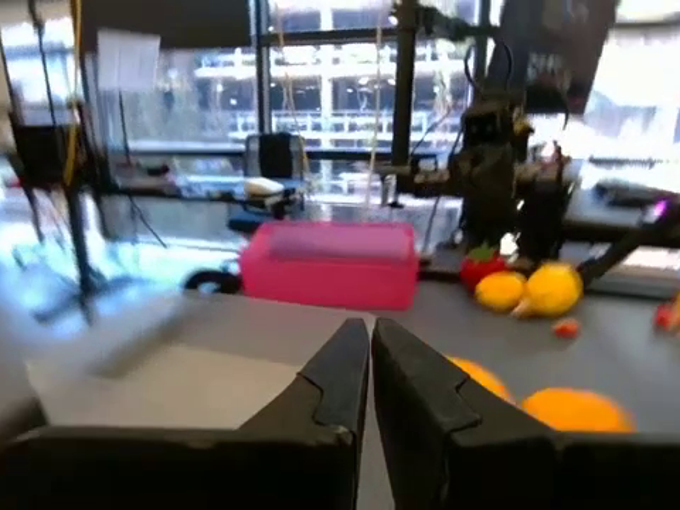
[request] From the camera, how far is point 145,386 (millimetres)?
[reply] 432 millimetres
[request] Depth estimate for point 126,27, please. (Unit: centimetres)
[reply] 320.4 centimetres
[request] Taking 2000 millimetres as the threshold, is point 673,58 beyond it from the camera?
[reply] Yes
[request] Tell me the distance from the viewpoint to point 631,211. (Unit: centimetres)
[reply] 101.0 centimetres
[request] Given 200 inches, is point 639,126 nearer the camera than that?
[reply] Yes
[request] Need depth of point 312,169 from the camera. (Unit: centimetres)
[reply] 343.9 centimetres
